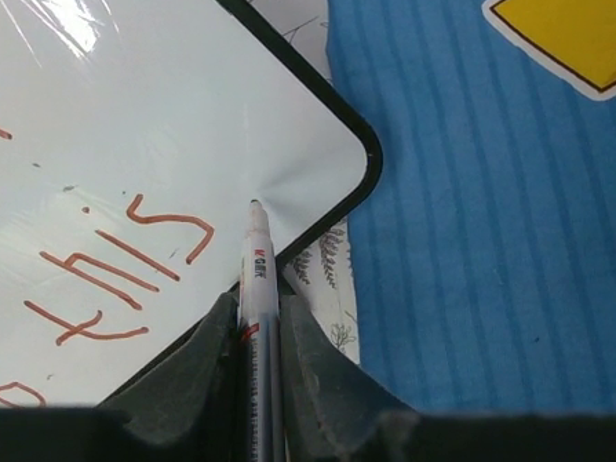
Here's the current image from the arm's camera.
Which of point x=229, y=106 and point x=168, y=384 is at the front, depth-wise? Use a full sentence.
In the comparison between point x=229, y=106 and point x=168, y=384, the closer to the camera is point x=168, y=384.

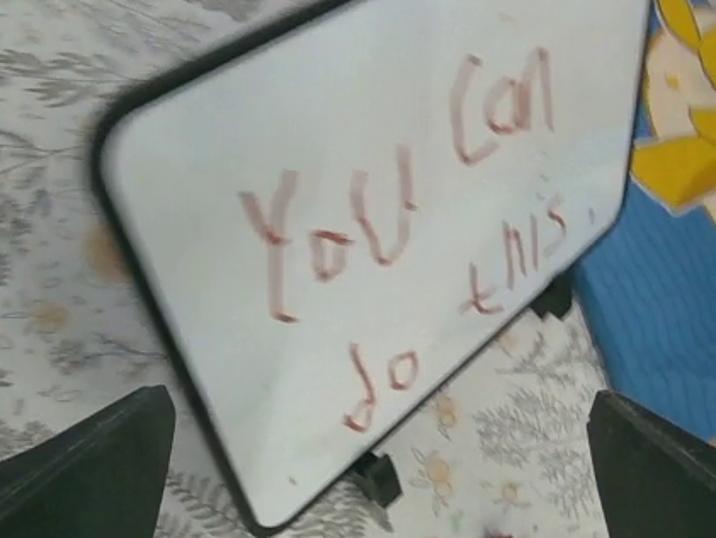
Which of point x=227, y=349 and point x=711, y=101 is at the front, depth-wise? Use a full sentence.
In the comparison between point x=227, y=349 and point x=711, y=101, the closer to the camera is point x=227, y=349.

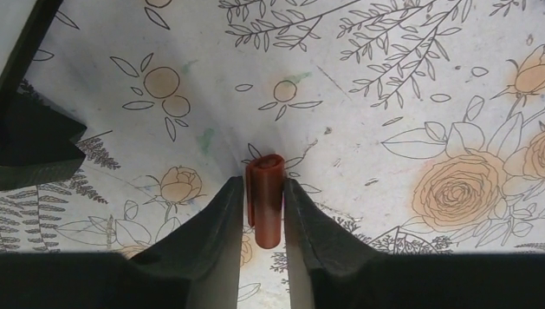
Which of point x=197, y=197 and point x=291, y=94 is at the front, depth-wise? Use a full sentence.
In the comparison between point x=197, y=197 and point x=291, y=94, the closer to the camera is point x=291, y=94.

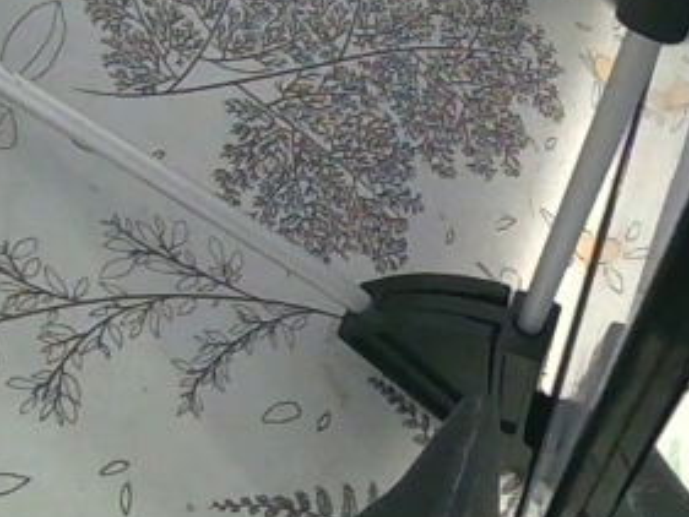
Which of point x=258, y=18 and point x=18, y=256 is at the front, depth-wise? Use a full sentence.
In the comparison between point x=258, y=18 and point x=18, y=256, the closer to the camera is point x=18, y=256.

